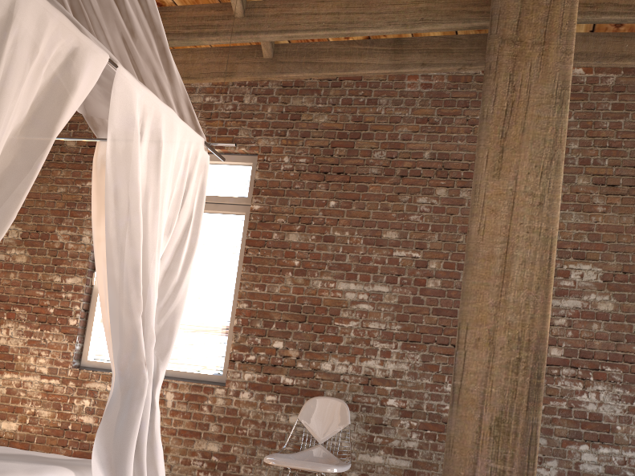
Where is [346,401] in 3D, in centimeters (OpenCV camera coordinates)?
(21, 115, 491)

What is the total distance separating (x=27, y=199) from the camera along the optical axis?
6.04 metres

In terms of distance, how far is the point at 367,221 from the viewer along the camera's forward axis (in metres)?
5.19

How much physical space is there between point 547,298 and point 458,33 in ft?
11.5

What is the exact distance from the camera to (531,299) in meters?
2.20

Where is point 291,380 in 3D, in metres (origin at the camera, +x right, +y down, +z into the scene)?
(-0.19, 1.03, 5.06)

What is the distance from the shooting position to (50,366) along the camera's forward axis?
18.4 ft

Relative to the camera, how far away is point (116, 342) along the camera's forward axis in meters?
3.14

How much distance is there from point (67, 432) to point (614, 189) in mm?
4393

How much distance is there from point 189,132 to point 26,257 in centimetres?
310

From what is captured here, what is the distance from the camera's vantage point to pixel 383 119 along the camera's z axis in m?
5.35

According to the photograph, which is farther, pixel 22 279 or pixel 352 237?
pixel 22 279

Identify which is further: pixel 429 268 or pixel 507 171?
pixel 429 268

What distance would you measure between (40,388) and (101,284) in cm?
256

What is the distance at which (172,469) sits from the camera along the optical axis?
16.9 feet

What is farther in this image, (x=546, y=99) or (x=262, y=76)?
(x=262, y=76)

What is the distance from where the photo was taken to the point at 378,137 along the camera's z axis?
5.32m

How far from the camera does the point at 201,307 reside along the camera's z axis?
549cm

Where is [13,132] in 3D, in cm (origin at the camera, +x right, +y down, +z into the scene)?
(-99, -34, 241)

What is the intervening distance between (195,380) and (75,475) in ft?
7.93

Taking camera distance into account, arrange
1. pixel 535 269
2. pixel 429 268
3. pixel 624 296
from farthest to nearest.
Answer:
pixel 429 268 → pixel 624 296 → pixel 535 269

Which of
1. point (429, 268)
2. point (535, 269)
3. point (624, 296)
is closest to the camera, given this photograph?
point (535, 269)

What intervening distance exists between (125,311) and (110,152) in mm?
673
